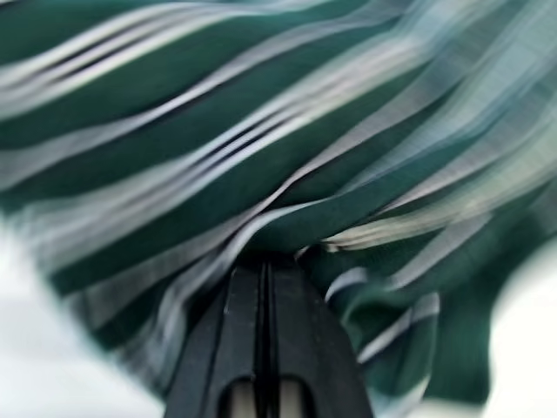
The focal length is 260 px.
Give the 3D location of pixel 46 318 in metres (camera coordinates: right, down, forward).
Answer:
(-0.092, 0.037, 0.105)

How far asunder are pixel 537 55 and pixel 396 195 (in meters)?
0.112

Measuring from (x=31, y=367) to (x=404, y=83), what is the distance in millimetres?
201

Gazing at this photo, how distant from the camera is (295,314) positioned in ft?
0.203

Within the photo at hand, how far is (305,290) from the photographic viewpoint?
68mm

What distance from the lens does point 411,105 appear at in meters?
0.116

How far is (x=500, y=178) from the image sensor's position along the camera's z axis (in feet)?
0.404

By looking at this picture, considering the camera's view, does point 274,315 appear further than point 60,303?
No

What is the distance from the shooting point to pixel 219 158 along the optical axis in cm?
9.0

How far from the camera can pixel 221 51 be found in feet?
0.302

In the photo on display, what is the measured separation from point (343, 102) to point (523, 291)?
0.128 m

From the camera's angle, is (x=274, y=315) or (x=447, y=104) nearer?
(x=274, y=315)

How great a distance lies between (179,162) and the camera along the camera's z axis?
0.301 feet

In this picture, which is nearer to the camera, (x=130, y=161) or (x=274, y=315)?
(x=274, y=315)

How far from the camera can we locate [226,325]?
0.195 feet

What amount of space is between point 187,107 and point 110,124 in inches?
1.20

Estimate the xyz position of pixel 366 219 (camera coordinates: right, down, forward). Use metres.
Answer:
(0.032, -0.002, 0.095)

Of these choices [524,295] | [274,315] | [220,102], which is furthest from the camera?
[524,295]

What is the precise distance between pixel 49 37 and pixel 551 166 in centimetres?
22.5

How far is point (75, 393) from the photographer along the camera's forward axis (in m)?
0.109

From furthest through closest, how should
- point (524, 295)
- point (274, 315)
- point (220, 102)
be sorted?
point (524, 295), point (220, 102), point (274, 315)

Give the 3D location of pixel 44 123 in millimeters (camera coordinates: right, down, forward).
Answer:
(-92, -41, 103)
